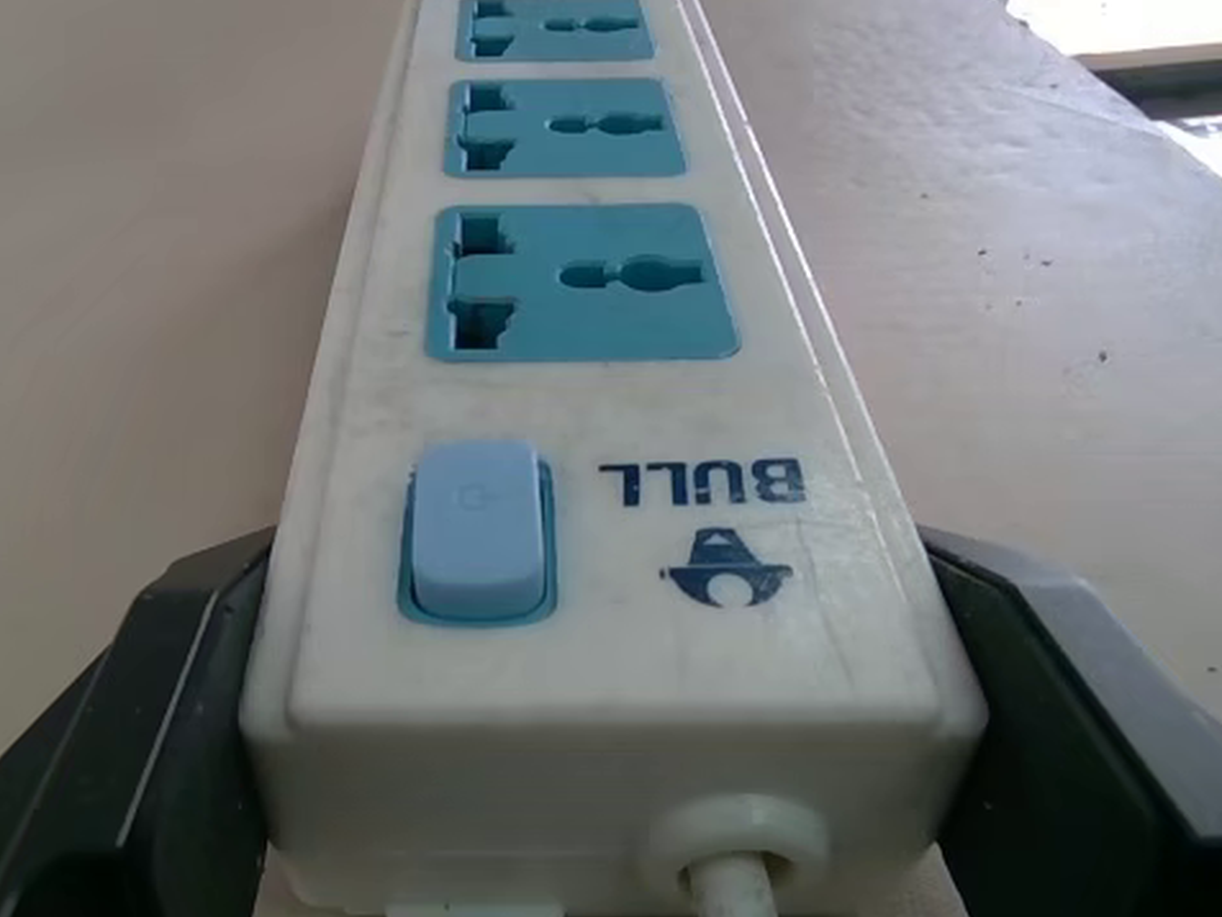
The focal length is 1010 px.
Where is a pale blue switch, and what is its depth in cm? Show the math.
Position in the image: (478, 532)
Edge pixels: (404, 531), (550, 531)
Size in the image = 550 - 404 = 146 px
Real size ~ 1.2 cm
Distance = focal length * real size / size in the image = 1010 * 1.2 / 146 = 8.3 cm
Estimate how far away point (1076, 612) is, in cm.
7.3
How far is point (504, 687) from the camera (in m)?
0.075
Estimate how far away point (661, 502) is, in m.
0.088
